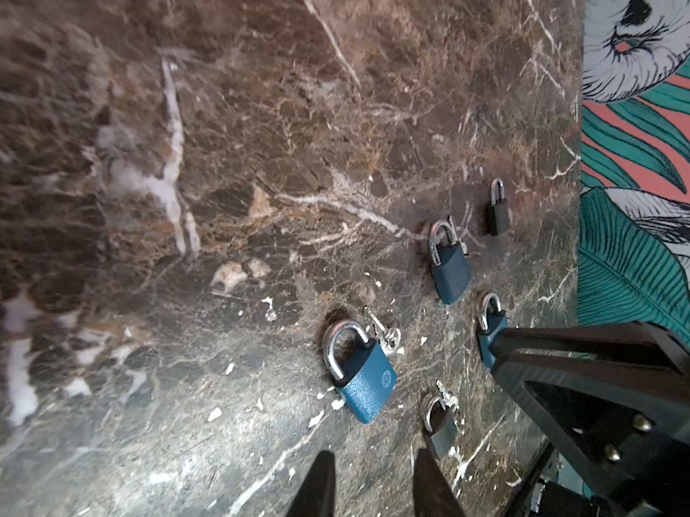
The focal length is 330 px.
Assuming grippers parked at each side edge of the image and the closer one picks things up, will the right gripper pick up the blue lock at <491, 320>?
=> yes
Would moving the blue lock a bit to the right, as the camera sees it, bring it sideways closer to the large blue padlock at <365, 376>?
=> no
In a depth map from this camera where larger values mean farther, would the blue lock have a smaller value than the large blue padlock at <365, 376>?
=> no
